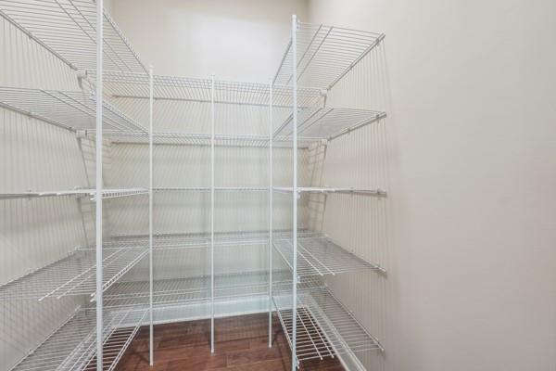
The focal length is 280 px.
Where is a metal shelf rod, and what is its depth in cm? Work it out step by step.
Position in the image: (151, 219)
Opposite edges: (151, 66), (151, 364)
Size in pixels = 364 - 66 = 298 px
Real size ≈ 174.2 cm
Depth = focal length · real size / size in pixels = 280 · 174.2 / 298 = 163.7 cm
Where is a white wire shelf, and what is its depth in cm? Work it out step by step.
Position in the image: (204, 90)
Opposite edges: (91, 75), (321, 99)
Size in pixels = √((321 - 91)² + (99 - 75)²) = 231 px
Real size ≈ 163.8 cm
Depth = focal length · real size / size in pixels = 280 · 163.8 / 231 = 198.5 cm
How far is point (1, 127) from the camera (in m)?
1.17
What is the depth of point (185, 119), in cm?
203.6
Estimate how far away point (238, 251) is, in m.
2.13
